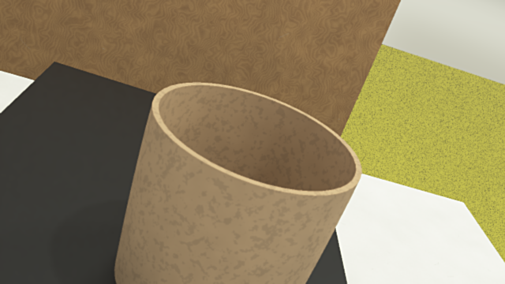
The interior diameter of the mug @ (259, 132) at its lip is 3.3 inches.
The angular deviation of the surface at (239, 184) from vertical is 0 deg.
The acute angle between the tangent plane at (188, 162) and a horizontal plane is 89 deg.
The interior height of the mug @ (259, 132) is 2.9 inches.
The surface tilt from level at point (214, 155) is 87 deg.
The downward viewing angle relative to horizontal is 24 deg.
